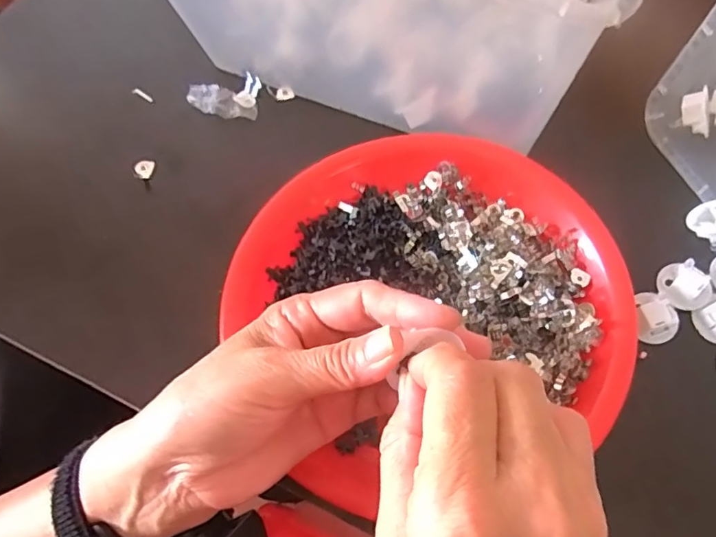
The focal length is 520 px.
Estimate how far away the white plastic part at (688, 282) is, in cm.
32.3
